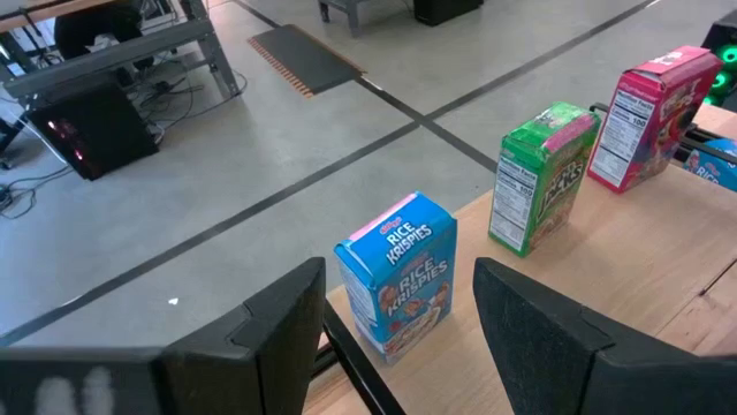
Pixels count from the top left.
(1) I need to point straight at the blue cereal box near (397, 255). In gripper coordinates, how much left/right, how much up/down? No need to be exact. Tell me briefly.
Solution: You'd move 1 cm right and 5 cm down.
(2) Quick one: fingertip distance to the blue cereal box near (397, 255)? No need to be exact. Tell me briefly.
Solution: It measures 11 cm.
